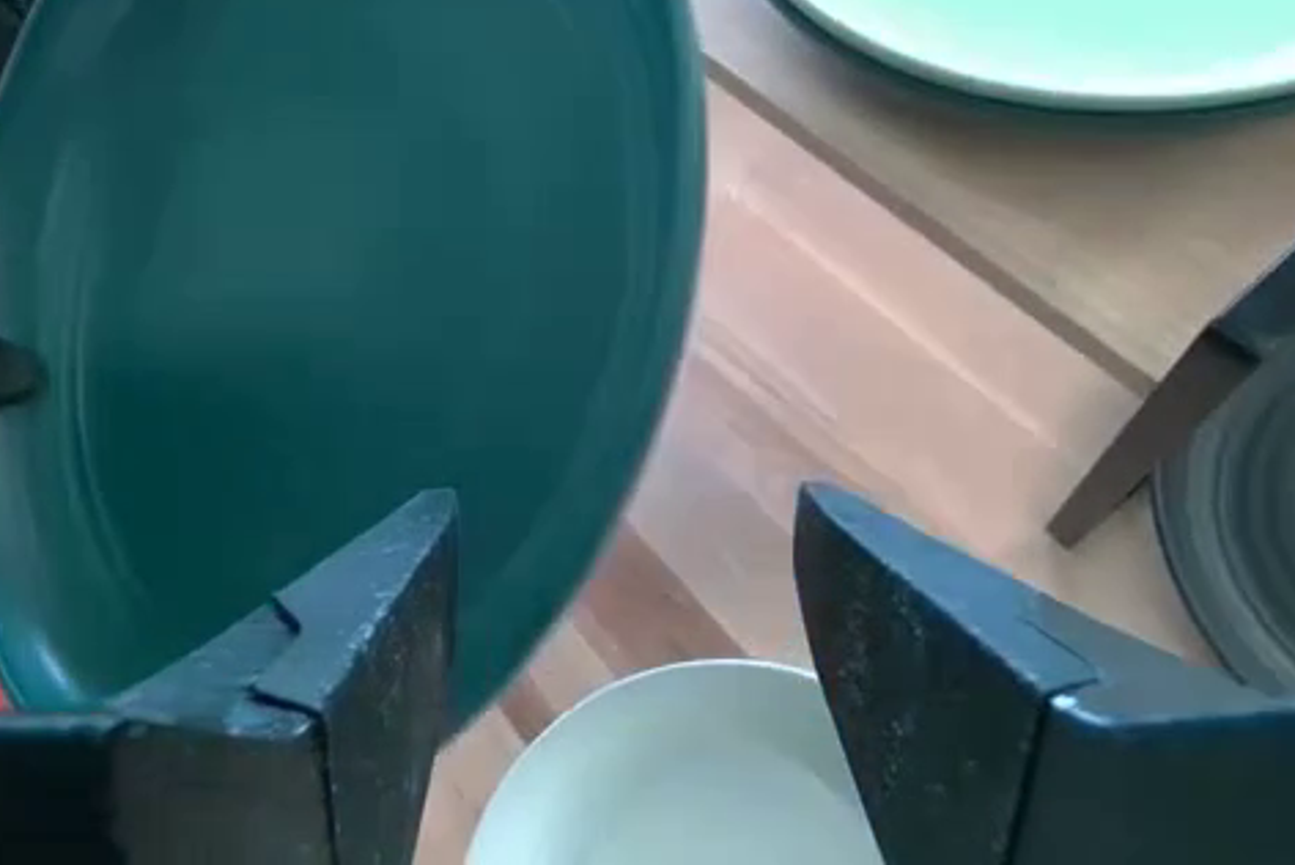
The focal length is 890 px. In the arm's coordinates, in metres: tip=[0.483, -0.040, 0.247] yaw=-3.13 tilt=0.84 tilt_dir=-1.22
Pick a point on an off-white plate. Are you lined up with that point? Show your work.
Off-white plate: pixel (684, 773)
Going straight down, the gripper lands at: (808, 685)
Error right in the picture ≈ -0.047 m
Error up in the picture ≈ -0.029 m
Picture right, in the arm's axes = (cos(yaw), sin(yaw)) = (cos(-3.13), sin(-3.13)) = (-1.000, -0.012)
Picture up, in the arm's axes = (-sin(yaw), cos(yaw)) = (0.012, -1.000)
Move = error right · picture right + error up · picture up = -0.047 · (-1.000, -0.012) + (-0.029) · (0.012, -1.000) = (0.047, 0.030) m
New position = tip + move = (0.483, -0.040) + (0.047, 0.030) = (0.530, -0.010) m
Distance to move = √(0.047² + 0.030²) = 0.056 m
Lined up (within 0.02 m)? 0.056 ≥ 0.02, so no
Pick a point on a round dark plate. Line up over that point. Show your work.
Round dark plate: pixel (330, 245)
Going straight down, the gripper lands at: (808, 685)
Error right in the picture ≈ -0.068 m
Error up in the picture ≈ 0.070 m
Picture right, in the arm's axes = (cos(yaw), sin(yaw)) = (cos(-3.13), sin(-3.13)) = (-1.000, -0.012)
Picture up, in the arm's axes = (-sin(yaw), cos(yaw)) = (0.012, -1.000)
Move = error right · picture right + error up · picture up = -0.068 · (-1.000, -0.012) + 0.070 · (0.012, -1.000) = (0.069, -0.069) m
New position = tip + move = (0.483, -0.040) + (0.069, -0.069) = (0.552, -0.109) m
Distance to move = √(0.069² + (-0.069)²) = 0.098 m
Lined up before moving (within 0.02 m)? 0.098 ≥ 0.02, so no
